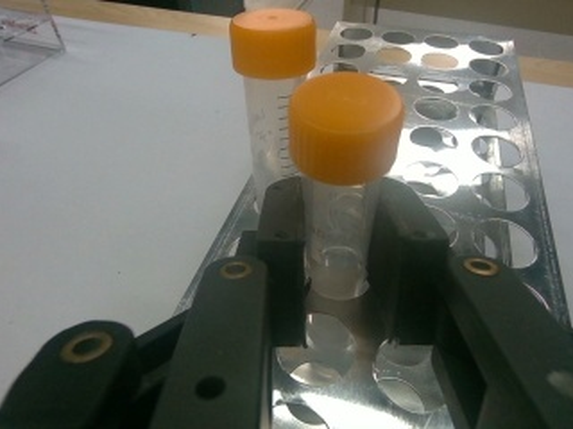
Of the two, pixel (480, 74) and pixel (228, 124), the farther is pixel (228, 124).
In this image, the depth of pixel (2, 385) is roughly 16.5 cm.
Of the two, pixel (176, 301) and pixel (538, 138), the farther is pixel (538, 138).
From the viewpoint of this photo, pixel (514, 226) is 11.9 cm away.
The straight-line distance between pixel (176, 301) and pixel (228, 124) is 14.7 cm.
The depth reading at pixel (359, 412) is 7.5 cm.
